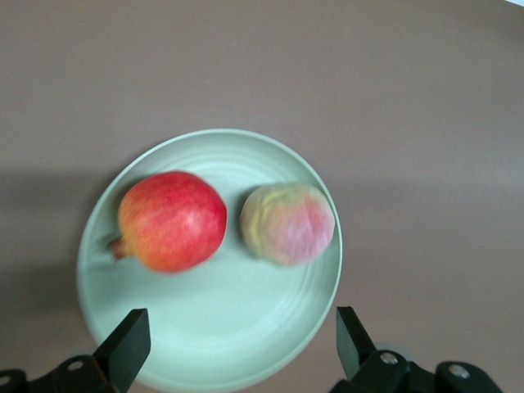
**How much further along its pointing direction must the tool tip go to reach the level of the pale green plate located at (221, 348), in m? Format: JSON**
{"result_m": 0.116}

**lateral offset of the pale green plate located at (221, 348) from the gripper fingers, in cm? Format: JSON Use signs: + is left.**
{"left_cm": 2.7}

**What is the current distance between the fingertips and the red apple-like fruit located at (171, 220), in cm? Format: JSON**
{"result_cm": 8.8}

